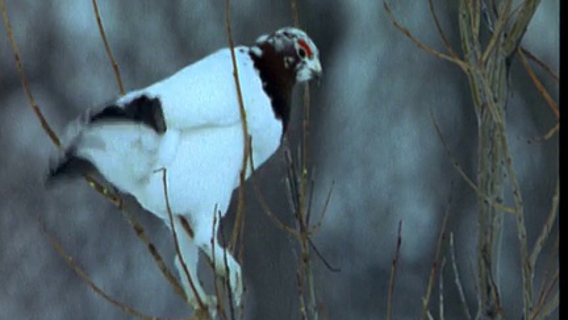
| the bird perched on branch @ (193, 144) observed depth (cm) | 196.6 |
